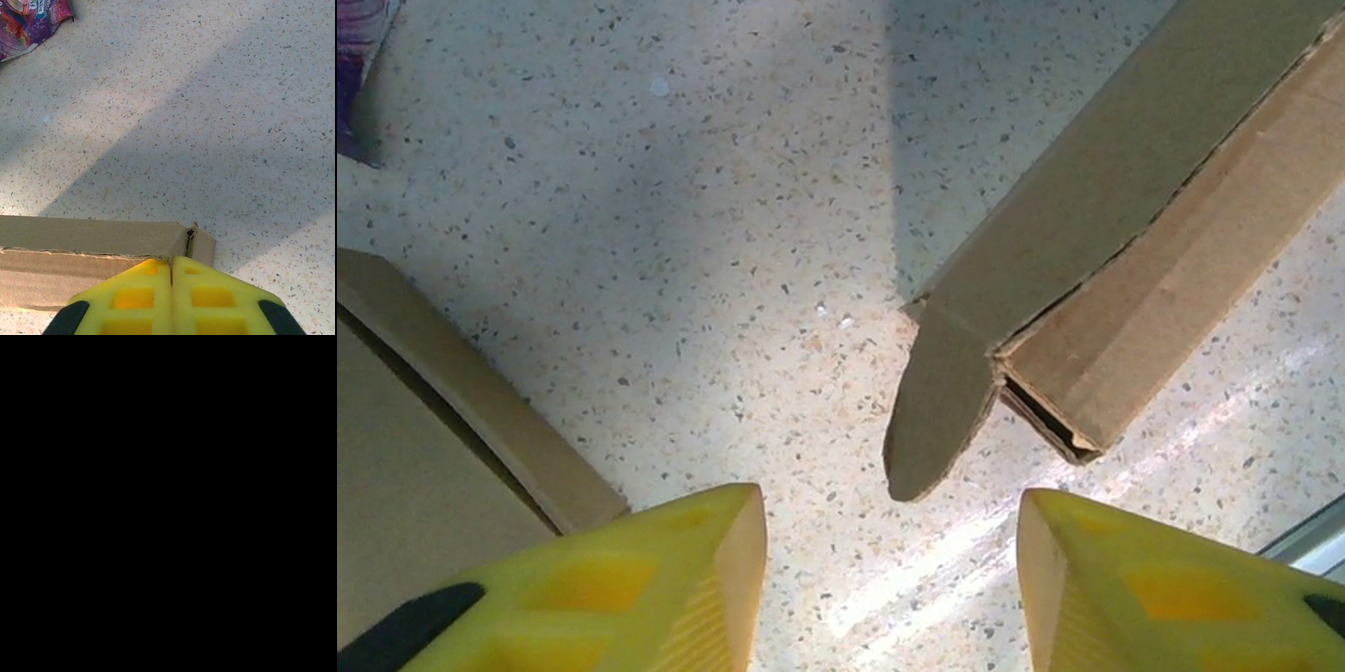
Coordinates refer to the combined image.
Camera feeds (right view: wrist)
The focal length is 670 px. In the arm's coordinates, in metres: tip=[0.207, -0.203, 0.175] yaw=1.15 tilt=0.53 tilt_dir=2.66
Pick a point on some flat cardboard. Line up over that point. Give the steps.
Flat cardboard: at (405, 453)
Going straight down, the gripper lands at: (881, 393)
Error right in the picture ≈ -0.157 m
Error up in the picture ≈ -0.016 m
Picture right, in the arm's axes = (cos(yaw), sin(yaw)) = (cos(1.15), sin(1.15)) = (0.408, 0.913)
Picture up, in the arm's axes = (-sin(yaw), cos(yaw)) = (-0.913, 0.408)
Move = error right × picture right + error up × picture up = -0.157 × (0.408, 0.913) + (-0.016) × (-0.913, 0.408) = (-0.049, -0.150) m
Target = tip + move = (0.207, -0.203) + (-0.049, -0.150) = (0.158, -0.353) m
Distance to move = √((-0.049)² + (-0.150)²) = 0.158 m
Already lined up (within 0.02 m)? 0.158 ≥ 0.02, so no
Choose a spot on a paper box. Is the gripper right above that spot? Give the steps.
Paper box: at (1189, 196)
Going straight down, the gripper lands at: (881, 393)
Error right in the picture ≈ 0.067 m
Error up in the picture ≈ 0.055 m
Picture right, in the arm's axes = (cos(yaw), sin(yaw)) = (cos(1.15), sin(1.15)) = (0.408, 0.913)
Picture up, in the arm's axes = (-sin(yaw), cos(yaw)) = (-0.913, 0.408)
Move = error right × picture right + error up × picture up = 0.067 × (0.408, 0.913) + 0.055 × (-0.913, 0.408) = (-0.023, 0.084) m
Target = tip + move = (0.207, -0.203) + (-0.023, 0.084) = (0.184, -0.119) m
Distance to move = √((-0.023)² + 0.084²) = 0.087 m
Lined up (within 0.02 m)? 0.087 ≥ 0.02, so no
